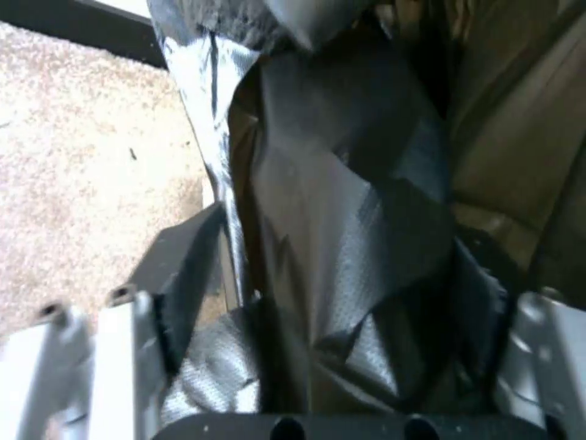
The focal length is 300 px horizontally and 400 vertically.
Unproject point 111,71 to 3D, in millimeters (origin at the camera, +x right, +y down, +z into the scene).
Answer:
(-255, -161, 419)

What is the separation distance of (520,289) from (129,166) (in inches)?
15.50

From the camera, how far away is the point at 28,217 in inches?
11.85

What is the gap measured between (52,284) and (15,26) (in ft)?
0.955

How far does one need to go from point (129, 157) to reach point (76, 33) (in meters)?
0.169

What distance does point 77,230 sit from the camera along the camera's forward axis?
312 millimetres

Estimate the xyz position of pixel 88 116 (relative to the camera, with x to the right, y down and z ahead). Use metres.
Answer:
(-0.257, -0.102, 0.376)

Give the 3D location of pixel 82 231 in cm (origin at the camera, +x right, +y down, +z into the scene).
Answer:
(-22.2, 0.6, 31.4)

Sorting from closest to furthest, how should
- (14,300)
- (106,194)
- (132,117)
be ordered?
1. (14,300)
2. (106,194)
3. (132,117)

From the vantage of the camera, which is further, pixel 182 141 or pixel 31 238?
pixel 182 141

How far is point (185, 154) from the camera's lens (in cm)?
40.9

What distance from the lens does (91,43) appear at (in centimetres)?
42.0

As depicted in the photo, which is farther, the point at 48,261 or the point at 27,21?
the point at 27,21

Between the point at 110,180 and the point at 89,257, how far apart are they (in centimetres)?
7.8

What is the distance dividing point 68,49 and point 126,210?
0.215 meters

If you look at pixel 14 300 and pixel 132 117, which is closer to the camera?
pixel 14 300

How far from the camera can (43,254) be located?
0.292 meters

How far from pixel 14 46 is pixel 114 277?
0.919 ft

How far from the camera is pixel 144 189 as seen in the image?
0.362m

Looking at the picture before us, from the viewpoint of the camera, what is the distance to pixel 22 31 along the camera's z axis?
1.280 ft

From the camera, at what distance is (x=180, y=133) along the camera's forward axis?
1.381 feet

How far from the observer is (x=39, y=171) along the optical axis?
0.325 meters

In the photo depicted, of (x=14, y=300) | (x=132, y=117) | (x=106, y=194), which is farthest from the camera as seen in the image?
(x=132, y=117)
